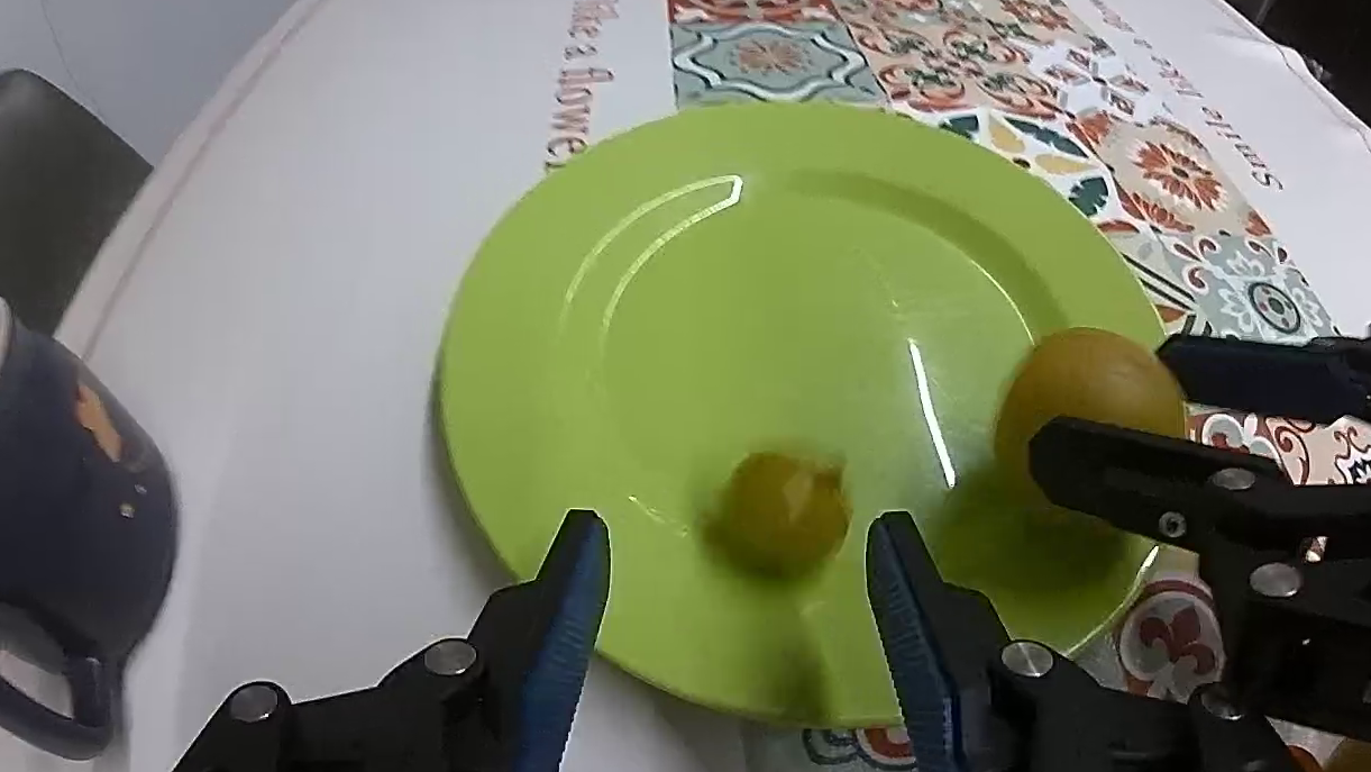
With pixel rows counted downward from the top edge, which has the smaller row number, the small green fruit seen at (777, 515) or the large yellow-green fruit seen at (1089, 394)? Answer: the large yellow-green fruit
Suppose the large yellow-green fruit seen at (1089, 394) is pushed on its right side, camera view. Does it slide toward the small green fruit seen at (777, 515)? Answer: yes
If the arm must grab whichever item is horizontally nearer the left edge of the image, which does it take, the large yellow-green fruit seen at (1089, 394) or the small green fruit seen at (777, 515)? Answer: the small green fruit
